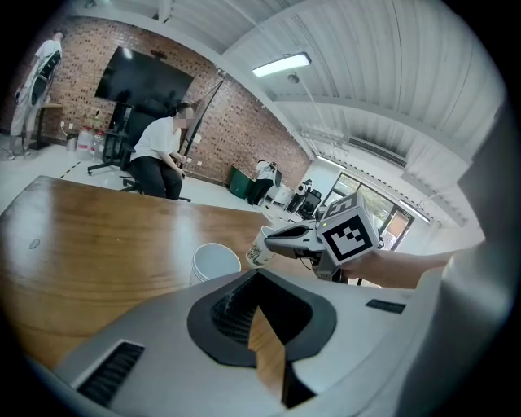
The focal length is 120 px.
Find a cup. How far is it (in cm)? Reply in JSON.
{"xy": [259, 255], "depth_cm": 26.8}
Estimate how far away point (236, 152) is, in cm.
297.8
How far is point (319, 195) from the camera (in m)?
3.396
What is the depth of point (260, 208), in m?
3.249
